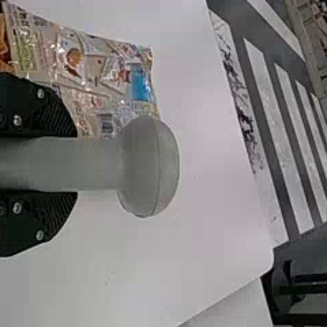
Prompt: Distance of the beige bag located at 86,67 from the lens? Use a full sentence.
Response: The z-distance from the camera to the beige bag located at 86,67 is 1 ft.

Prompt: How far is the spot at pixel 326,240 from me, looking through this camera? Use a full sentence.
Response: The spot at pixel 326,240 has a depth from the camera of 11 ft.

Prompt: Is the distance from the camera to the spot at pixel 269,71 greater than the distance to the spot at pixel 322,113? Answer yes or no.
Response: no

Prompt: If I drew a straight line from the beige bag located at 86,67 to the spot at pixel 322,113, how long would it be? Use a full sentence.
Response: The distance from the beige bag located at 86,67 to the spot at pixel 322,113 is 21 ft.

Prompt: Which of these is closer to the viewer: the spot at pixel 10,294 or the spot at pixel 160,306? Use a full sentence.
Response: Of the two, the spot at pixel 10,294 and the spot at pixel 160,306, the one nearest the camera is the spot at pixel 10,294.

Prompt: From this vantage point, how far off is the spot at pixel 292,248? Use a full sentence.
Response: From where the picture was taken, the spot at pixel 292,248 is about 9 ft away.

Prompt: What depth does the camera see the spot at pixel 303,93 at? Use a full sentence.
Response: Seen from the camera, the spot at pixel 303,93 lies at a depth of 16 ft.

